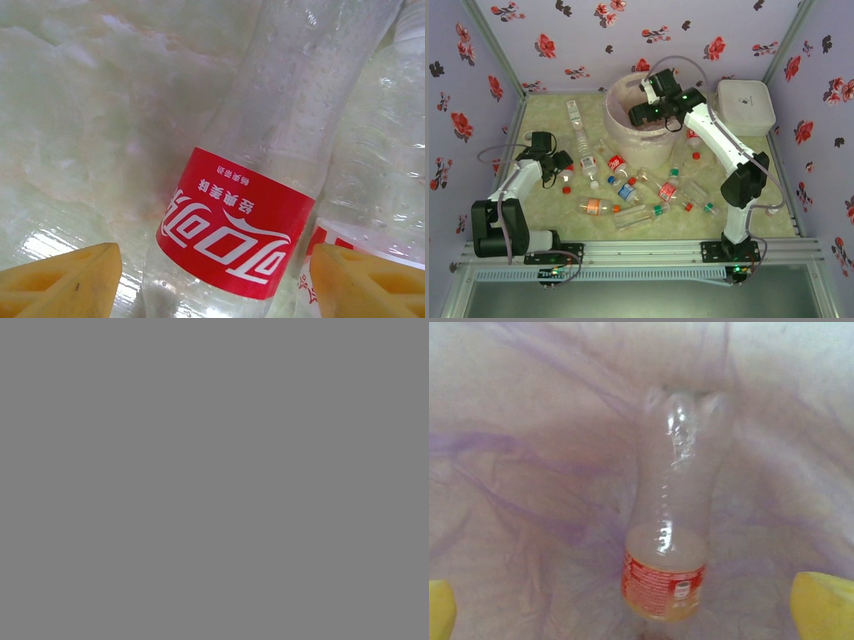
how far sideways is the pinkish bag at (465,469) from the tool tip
left: 9.1 centimeters

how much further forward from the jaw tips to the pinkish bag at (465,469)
11.1 centimeters

